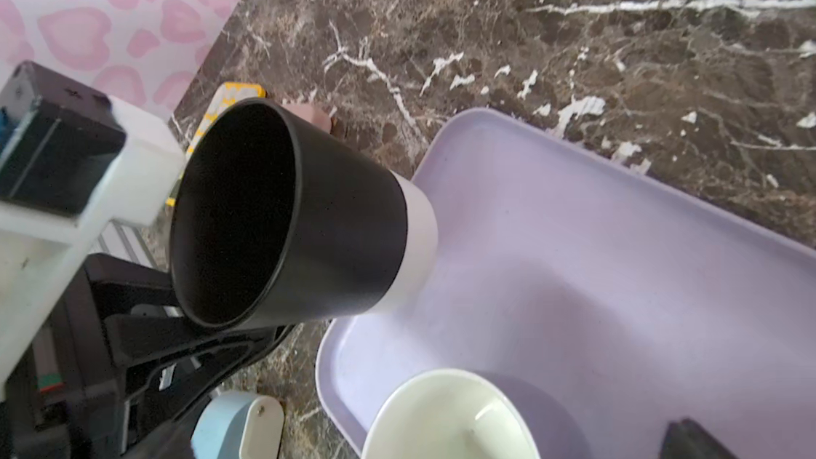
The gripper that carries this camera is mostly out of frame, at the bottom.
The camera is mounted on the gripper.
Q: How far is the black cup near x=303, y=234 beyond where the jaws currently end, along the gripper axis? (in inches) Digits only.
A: 3.7
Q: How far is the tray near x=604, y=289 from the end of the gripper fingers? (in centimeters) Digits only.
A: 20.1
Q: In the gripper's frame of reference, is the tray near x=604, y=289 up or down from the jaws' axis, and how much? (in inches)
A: 3.5 down
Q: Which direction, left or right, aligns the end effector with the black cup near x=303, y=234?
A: left
